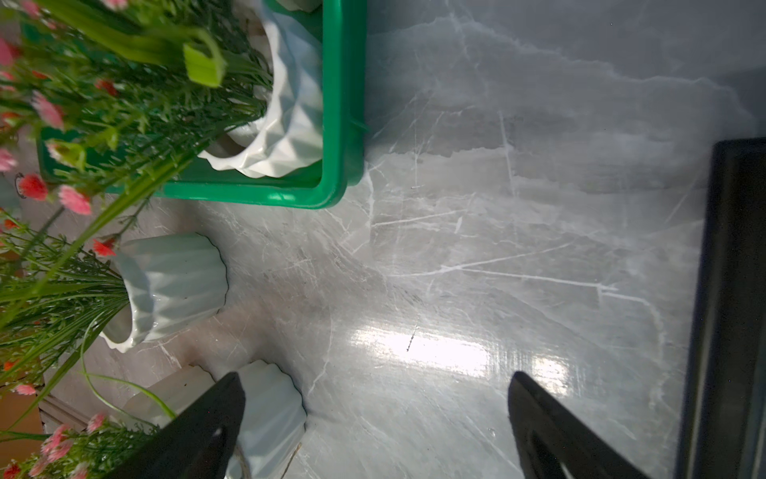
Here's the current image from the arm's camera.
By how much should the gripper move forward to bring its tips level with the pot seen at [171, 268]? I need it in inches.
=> Approximately 5.5 in.
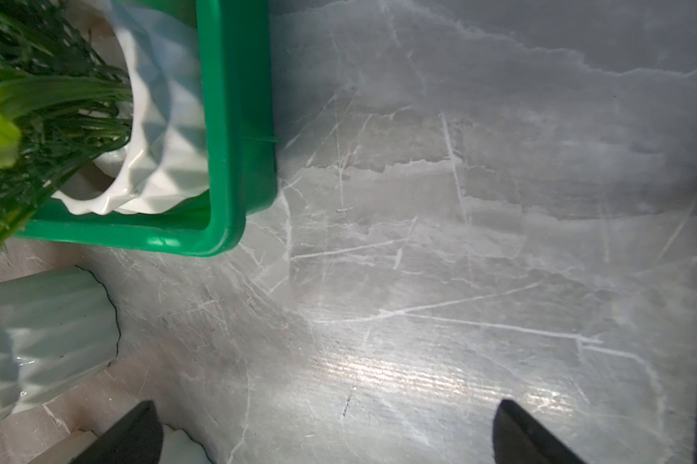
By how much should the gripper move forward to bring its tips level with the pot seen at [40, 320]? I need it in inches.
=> Approximately 4.7 in.
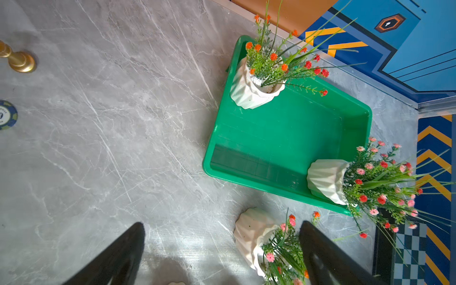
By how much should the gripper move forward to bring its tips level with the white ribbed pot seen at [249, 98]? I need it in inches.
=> Approximately 9.2 in.
